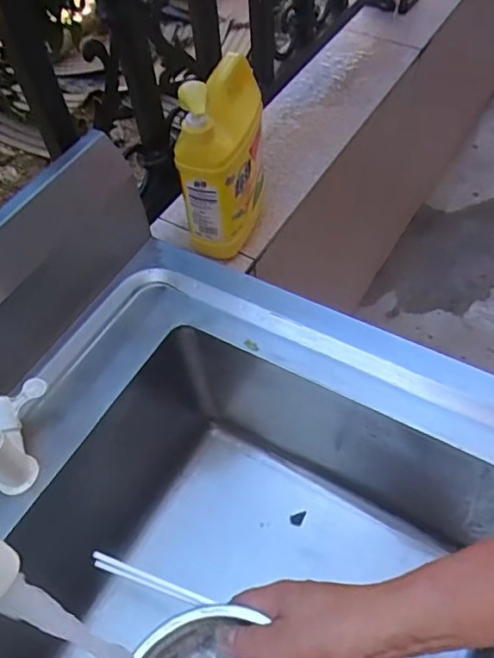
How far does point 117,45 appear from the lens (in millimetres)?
568

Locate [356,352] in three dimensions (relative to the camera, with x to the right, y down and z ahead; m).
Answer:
(0.102, 0.022, 0.512)

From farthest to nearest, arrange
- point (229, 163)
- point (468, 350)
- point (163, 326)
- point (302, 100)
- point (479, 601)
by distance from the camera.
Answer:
point (468, 350) → point (302, 100) → point (229, 163) → point (163, 326) → point (479, 601)

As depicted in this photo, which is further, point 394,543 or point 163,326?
point 394,543

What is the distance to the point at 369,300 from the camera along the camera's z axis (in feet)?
4.913

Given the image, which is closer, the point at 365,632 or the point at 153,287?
the point at 365,632

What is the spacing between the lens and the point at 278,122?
90.0 centimetres

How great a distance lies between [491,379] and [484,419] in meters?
0.037

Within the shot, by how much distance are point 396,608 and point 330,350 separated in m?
0.234

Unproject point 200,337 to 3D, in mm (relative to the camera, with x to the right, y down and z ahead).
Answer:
(-47, 8, 561)

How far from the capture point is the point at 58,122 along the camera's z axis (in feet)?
1.686

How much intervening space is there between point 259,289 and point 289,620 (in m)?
0.299

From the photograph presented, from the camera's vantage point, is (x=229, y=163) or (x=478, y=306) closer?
(x=229, y=163)

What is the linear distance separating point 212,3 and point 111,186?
266 mm

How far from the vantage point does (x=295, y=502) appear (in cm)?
68.6

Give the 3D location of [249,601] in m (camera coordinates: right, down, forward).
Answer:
(0.002, 0.201, 0.409)

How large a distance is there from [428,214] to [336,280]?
0.424m

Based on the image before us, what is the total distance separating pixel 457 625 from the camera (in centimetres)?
33.4

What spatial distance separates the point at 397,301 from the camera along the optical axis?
59.20 inches

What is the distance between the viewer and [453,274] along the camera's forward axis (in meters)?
1.554

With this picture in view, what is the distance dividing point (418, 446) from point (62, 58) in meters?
0.493

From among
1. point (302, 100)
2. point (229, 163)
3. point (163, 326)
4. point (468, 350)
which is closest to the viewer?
point (163, 326)

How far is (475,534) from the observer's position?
1.911ft
